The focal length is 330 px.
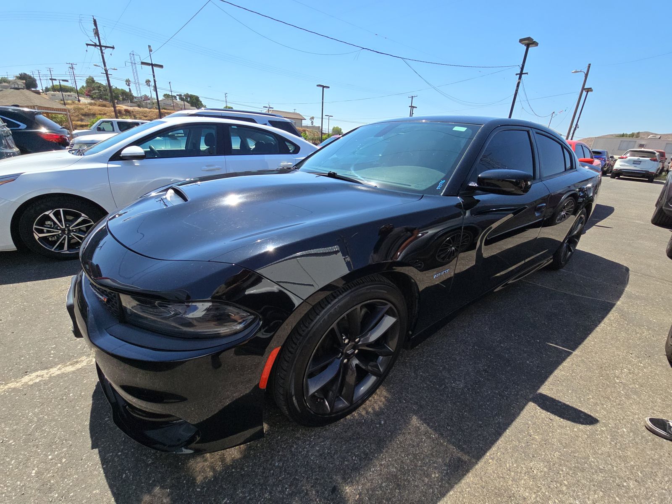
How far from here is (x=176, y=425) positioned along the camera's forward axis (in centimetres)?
131

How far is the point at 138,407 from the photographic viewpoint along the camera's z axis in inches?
51.2

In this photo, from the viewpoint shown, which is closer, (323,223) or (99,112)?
(323,223)

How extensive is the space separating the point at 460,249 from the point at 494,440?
1027 mm

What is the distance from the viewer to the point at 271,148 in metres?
4.76

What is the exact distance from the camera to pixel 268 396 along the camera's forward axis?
1.58 m

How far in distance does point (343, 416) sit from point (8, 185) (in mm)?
3754

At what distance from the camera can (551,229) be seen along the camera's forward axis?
10.0 feet

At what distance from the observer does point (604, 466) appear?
1.56 metres

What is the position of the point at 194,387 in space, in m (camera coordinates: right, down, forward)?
(-0.51, 0.49, 1.19)

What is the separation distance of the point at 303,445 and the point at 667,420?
2002 millimetres

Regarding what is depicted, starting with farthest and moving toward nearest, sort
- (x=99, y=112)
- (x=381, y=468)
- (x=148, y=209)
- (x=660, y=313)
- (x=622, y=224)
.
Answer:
1. (x=99, y=112)
2. (x=622, y=224)
3. (x=660, y=313)
4. (x=148, y=209)
5. (x=381, y=468)

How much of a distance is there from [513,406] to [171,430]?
178cm

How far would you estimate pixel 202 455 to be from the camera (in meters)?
1.49

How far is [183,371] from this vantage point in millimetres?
1150

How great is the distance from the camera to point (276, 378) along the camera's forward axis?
140 cm

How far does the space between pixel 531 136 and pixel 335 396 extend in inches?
108

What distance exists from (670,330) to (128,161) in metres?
5.00

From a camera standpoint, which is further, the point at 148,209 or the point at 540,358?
the point at 540,358

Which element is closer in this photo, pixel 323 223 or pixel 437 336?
pixel 323 223

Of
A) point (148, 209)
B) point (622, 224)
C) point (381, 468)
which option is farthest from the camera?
point (622, 224)

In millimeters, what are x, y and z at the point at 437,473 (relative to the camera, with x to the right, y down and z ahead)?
(460, 999, 1480)

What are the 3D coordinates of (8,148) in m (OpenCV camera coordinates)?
(-4.83, -1.53, 4.82)
